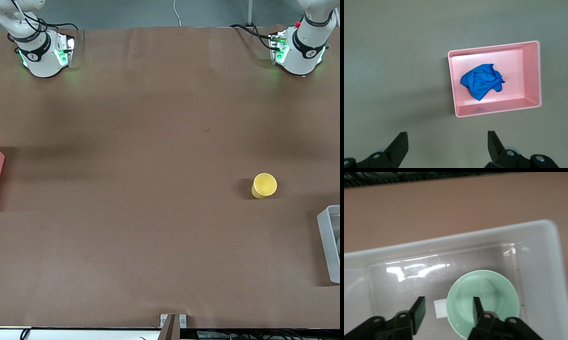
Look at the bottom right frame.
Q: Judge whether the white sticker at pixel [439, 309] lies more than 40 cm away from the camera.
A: nope
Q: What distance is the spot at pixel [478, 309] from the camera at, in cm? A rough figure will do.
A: I'd say 13 cm.
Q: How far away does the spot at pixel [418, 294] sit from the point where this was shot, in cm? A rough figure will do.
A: 26 cm from the camera.
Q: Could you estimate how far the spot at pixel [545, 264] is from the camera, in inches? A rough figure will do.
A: Maybe 8 in.
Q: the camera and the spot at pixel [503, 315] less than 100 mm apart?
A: nope
